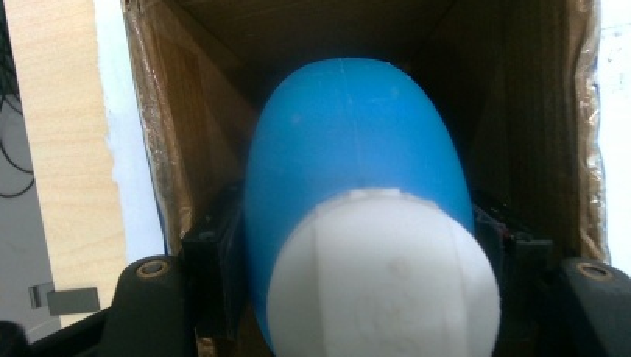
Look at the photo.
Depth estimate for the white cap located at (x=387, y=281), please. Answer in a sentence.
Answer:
Its depth is about 0.05 m.
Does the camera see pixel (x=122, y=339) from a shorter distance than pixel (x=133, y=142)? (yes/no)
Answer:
Yes
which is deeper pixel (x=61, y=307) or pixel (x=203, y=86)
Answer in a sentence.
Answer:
That would be pixel (x=61, y=307).
